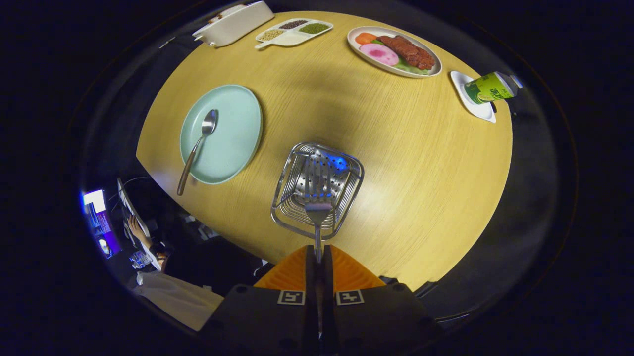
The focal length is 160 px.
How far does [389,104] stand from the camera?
0.214 m

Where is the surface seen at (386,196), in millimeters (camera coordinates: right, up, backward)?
(100, -20, -236)

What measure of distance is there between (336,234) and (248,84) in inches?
13.91

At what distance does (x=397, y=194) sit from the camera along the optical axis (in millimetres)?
234

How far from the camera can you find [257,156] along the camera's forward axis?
0.820 ft

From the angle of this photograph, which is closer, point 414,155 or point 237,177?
point 414,155

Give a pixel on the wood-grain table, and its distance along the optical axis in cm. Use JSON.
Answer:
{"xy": [396, 148], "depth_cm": 22.4}

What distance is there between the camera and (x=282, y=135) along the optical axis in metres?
0.241

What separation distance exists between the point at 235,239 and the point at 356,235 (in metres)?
0.240

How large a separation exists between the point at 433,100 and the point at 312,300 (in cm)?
34.5

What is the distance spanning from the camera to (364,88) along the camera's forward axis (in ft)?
0.704

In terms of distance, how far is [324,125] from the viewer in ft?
0.761

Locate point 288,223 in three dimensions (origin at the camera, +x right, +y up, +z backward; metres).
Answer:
(-0.055, -0.074, -0.259)

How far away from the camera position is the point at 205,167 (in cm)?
25.8

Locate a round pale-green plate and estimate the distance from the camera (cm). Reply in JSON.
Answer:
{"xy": [237, 129], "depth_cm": 24.1}

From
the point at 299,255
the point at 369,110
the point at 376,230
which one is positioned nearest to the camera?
the point at 299,255

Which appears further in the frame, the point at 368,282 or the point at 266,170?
the point at 266,170

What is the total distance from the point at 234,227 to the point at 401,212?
306 millimetres

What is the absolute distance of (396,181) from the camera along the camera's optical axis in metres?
0.231

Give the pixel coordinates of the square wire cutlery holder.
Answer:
[346, 190]
